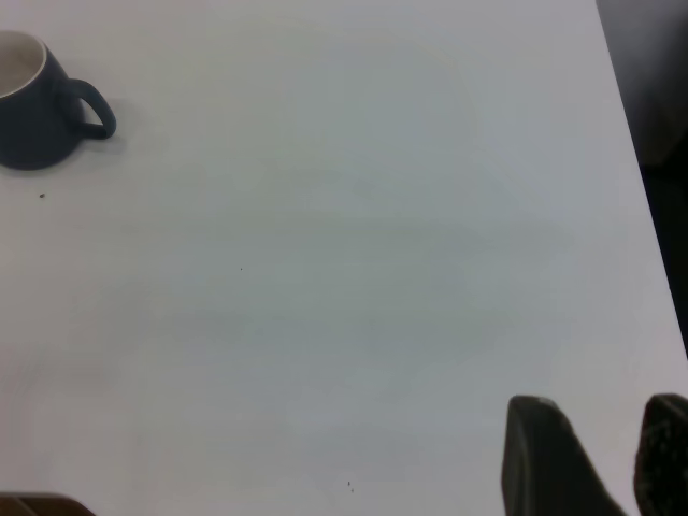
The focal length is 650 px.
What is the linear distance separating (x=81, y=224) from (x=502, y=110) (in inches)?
15.45

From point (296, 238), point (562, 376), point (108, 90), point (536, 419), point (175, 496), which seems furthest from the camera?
point (108, 90)

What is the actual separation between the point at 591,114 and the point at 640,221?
0.396ft

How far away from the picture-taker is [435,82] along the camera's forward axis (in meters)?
0.636

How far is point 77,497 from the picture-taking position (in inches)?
17.55

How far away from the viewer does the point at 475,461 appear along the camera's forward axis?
0.461 m

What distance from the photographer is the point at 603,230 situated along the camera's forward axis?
556 mm

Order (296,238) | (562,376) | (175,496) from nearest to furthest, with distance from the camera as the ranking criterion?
(175,496)
(562,376)
(296,238)

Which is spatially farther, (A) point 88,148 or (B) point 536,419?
(A) point 88,148

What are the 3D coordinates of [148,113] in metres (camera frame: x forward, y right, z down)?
(0.612, -0.176, -0.140)

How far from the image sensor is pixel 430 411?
1.567 feet

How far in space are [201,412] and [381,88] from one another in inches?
13.66

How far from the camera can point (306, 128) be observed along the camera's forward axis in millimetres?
606

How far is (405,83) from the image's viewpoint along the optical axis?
635 mm

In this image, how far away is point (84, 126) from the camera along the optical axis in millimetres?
579

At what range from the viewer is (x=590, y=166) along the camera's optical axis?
1.931ft

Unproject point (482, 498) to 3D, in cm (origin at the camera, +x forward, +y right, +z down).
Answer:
(44.9, 9.8, 16.0)

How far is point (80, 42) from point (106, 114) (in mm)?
138

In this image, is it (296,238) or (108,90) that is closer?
(296,238)

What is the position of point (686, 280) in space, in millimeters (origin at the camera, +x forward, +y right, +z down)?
(829, 437, 21)

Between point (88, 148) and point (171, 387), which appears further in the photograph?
point (88, 148)

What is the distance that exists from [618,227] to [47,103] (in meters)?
0.478

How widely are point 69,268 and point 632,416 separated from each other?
447 millimetres
